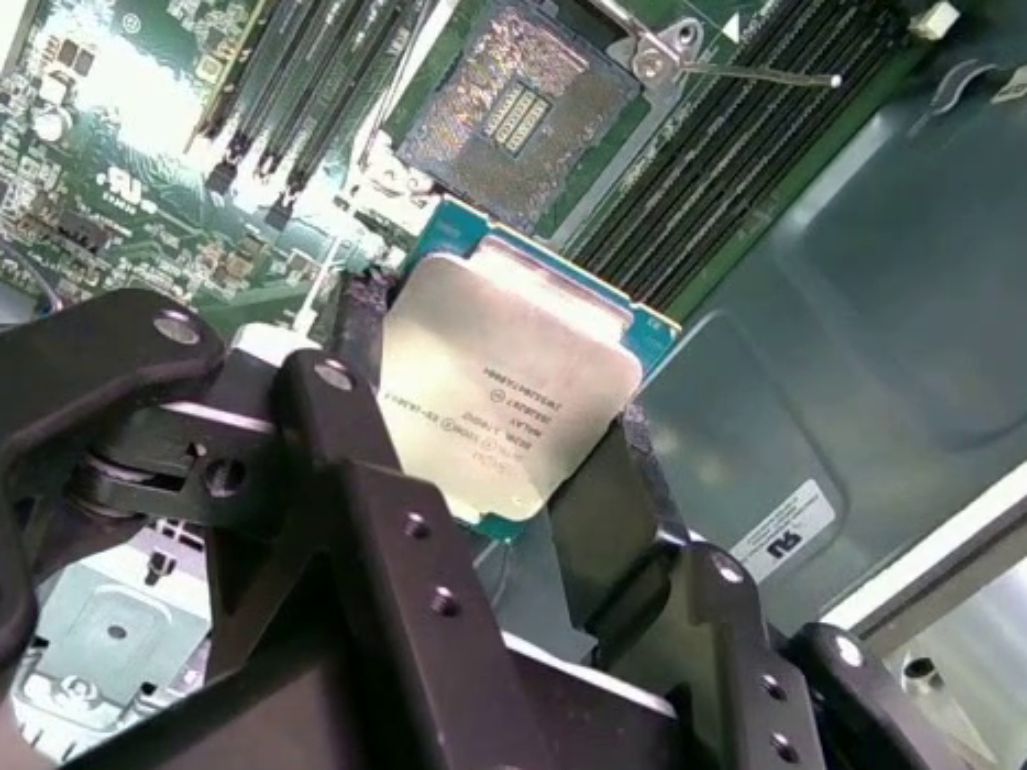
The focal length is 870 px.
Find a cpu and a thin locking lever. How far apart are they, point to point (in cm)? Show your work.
Cpu: at (506, 414), depth ~ 14.7 cm
Thin locking lever: at (770, 75), depth ~ 25.4 cm
Difference across the image ~ 13.6 cm
Depth difference = 25.4 - 14.7 = 10.7 cm
Distance = sqrt(difference across the image**2 + depth difference**2) = sqrt(13.6**2 + 10.7**2) = 17.3 cm
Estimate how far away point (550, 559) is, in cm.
31.4
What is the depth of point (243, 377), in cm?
11.4
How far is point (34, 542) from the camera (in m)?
0.093
